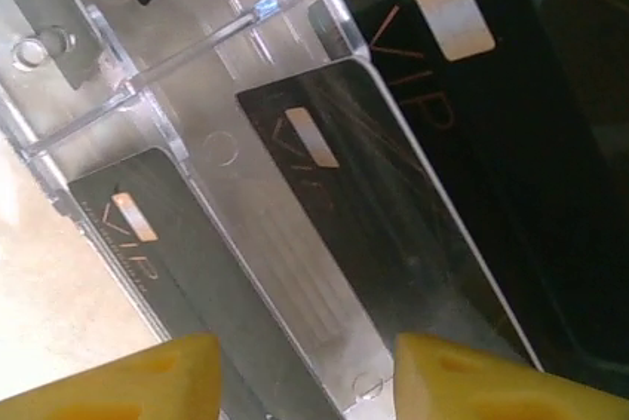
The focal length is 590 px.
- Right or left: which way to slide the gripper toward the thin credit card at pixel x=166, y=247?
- left
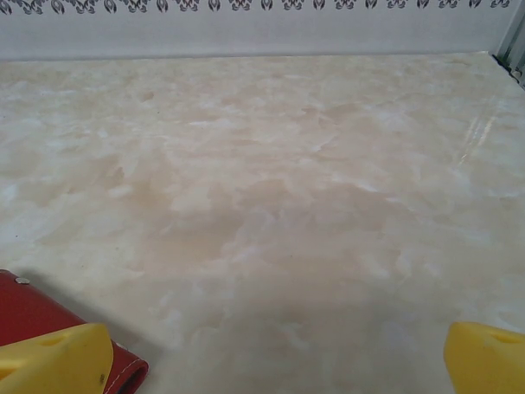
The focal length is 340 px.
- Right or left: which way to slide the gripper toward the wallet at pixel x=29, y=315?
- left
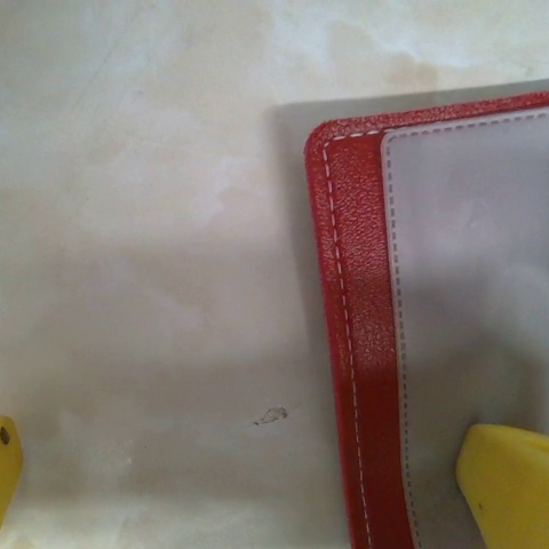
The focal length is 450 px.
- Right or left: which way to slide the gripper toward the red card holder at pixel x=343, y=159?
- right
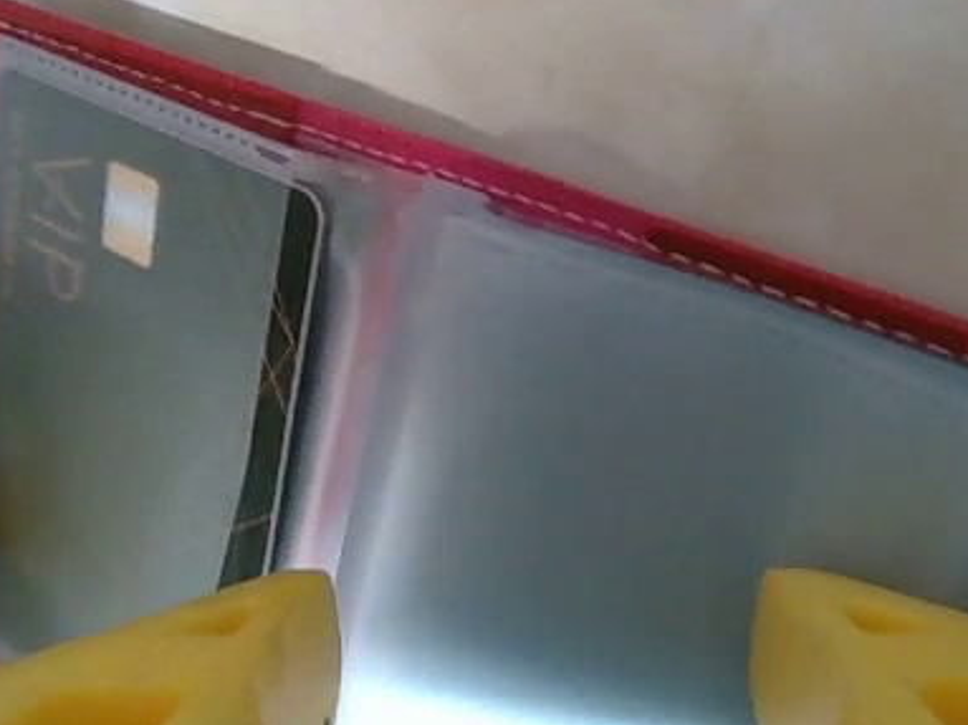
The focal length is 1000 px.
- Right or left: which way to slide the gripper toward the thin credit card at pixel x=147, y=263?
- left
